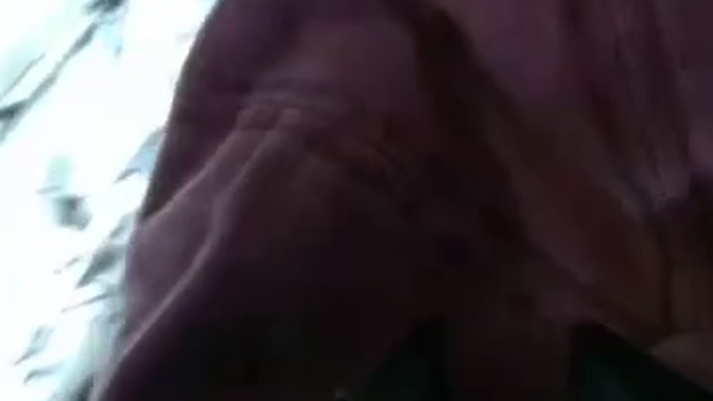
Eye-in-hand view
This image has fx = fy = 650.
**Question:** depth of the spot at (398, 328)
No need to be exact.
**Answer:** Roughly 12 cm from the viewpoint.

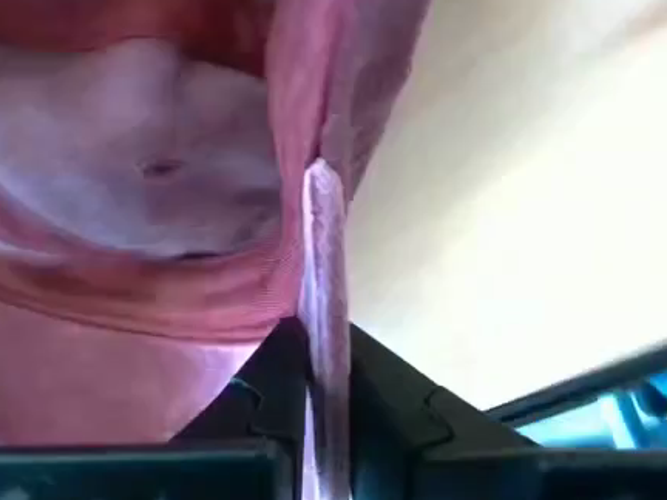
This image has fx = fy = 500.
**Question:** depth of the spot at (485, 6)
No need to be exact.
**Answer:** Roughly 11 cm from the viewpoint.

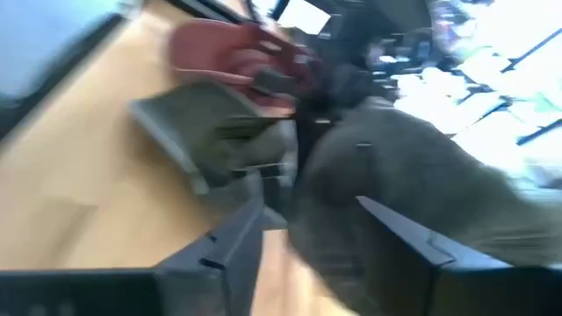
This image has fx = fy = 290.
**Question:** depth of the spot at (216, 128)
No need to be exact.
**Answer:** Roughly 41 cm from the viewpoint.

